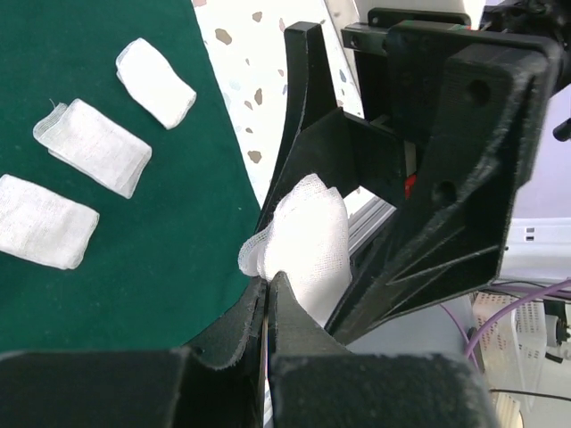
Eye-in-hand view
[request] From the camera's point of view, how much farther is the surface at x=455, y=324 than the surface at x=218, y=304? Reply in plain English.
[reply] It's 17.8 inches deeper.
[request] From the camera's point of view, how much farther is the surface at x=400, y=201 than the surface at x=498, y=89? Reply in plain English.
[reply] It's 3.9 inches deeper.
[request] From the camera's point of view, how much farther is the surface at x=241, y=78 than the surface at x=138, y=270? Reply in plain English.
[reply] It's 3.5 inches deeper.
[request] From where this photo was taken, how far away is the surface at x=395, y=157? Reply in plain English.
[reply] The camera is 6.9 inches from the surface at x=395, y=157.
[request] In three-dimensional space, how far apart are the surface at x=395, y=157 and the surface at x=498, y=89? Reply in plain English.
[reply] About 3.2 inches.
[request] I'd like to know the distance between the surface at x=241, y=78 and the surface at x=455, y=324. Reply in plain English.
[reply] Roughly 28.4 inches.
